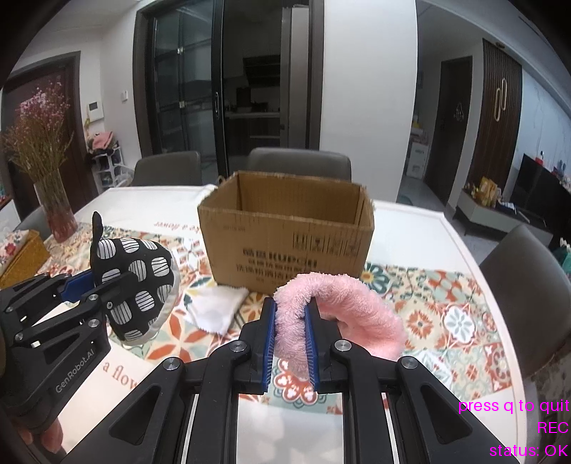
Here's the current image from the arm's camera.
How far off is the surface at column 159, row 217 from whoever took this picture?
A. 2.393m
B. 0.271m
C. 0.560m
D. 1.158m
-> C. 0.560m
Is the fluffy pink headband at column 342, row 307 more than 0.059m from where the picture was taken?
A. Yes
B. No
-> A. Yes
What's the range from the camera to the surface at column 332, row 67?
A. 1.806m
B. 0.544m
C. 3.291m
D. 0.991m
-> D. 0.991m
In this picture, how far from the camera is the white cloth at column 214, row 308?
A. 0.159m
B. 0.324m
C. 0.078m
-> B. 0.324m
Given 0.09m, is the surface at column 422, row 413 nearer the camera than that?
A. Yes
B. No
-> A. Yes
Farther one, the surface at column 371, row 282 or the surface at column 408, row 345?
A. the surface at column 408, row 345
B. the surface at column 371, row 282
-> B. the surface at column 371, row 282
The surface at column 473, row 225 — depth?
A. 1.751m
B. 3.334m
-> A. 1.751m
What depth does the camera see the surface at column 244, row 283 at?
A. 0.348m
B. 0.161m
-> A. 0.348m
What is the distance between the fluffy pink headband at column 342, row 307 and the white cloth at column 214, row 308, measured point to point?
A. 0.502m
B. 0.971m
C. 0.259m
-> C. 0.259m
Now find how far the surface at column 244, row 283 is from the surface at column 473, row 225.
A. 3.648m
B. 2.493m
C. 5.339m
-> B. 2.493m
